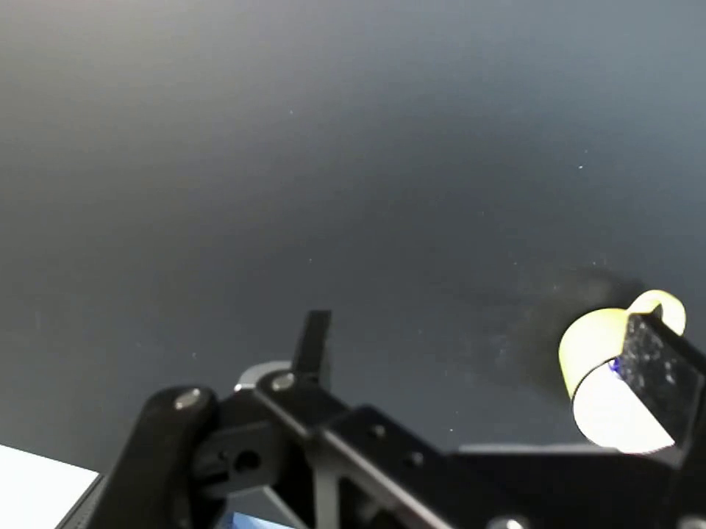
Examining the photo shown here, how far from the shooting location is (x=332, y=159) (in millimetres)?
455

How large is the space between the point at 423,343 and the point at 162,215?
0.882ft

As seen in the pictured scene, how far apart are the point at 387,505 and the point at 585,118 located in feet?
1.32

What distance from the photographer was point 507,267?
46.7 cm

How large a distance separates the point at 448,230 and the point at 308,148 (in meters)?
0.14

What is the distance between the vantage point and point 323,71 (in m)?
0.43

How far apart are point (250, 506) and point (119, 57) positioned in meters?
0.49

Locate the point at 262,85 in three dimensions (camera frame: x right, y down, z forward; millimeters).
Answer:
(-73, -145, 441)

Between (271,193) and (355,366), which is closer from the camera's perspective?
(271,193)

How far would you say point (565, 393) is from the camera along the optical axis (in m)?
0.51

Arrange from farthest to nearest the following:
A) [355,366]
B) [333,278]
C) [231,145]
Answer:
[355,366] → [333,278] → [231,145]

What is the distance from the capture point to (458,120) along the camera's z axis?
1.401ft

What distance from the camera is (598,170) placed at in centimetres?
42.4

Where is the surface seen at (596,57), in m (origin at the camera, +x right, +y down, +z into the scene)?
(0.180, -0.154, 0.393)

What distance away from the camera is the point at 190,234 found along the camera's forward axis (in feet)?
1.65

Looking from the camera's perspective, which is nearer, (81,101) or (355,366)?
(81,101)

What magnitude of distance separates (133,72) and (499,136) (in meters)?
0.30

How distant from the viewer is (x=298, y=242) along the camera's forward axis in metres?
0.49

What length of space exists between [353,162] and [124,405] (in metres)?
0.37

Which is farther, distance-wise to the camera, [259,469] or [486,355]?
[486,355]

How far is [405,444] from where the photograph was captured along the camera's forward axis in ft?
0.29

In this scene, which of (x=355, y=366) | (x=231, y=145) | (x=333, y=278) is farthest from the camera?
(x=355, y=366)

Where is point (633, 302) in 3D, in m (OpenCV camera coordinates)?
(0.246, 0.033, 0.461)
